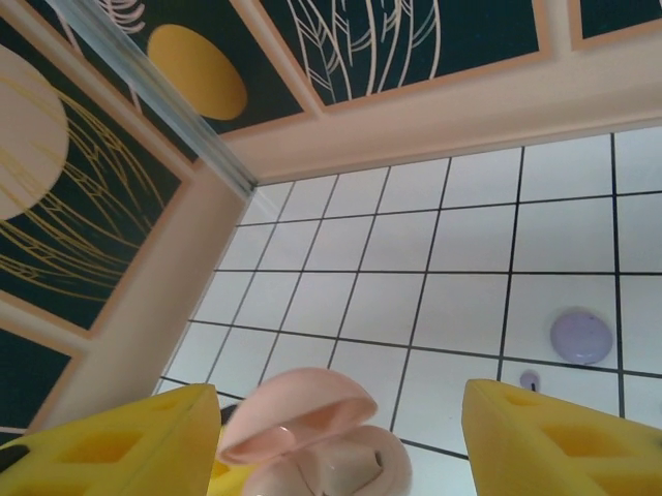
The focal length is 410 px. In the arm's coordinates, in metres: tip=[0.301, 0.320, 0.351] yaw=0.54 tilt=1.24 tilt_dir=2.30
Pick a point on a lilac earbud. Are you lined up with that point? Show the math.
Lilac earbud: pixel (530, 380)
Going straight down, the gripper lands: below the picture
Offset right in the picture ≈ 0.023 m
Offset up in the picture ≈ 0.128 m
Picture right, in the arm's axes = (cos(yaw), sin(yaw)) = (cos(0.54), sin(0.54)) = (0.858, 0.514)
Picture up, in the arm's axes = (-sin(yaw), cos(yaw)) = (-0.514, 0.858)
Move = offset right × picture right + offset up × picture up = 0.023 × (0.858, 0.514) + 0.128 × (-0.514, 0.858) = (-0.046, 0.122) m
New position = tip + move = (0.301, 0.320) + (-0.046, 0.122) = (0.255, 0.442) m
Distance to move = √((-0.046)² + 0.122²) = 0.130 m
Lined up (within 0.02 m)? 0.130 ≥ 0.02, so no
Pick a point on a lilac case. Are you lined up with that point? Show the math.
Lilac case: pixel (581, 336)
Going straight down, the gripper lands: below the picture
Offset right in the picture ≈ 0.079 m
Offset up in the picture ≈ 0.151 m
Picture right, in the arm's axes = (cos(yaw), sin(yaw)) = (cos(0.54), sin(0.54)) = (0.858, 0.514)
Picture up, in the arm's axes = (-sin(yaw), cos(yaw)) = (-0.514, 0.858)
Move = offset right × picture right + offset up × picture up = 0.079 × (0.858, 0.514) + 0.151 × (-0.514, 0.858) = (-0.010, 0.170) m
New position = tip + move = (0.301, 0.320) + (-0.010, 0.170) = (0.291, 0.490) m
Distance to move = √((-0.010)² + 0.170²) = 0.170 m
Lined up (within 0.02 m)? 0.170 ≥ 0.02, so no
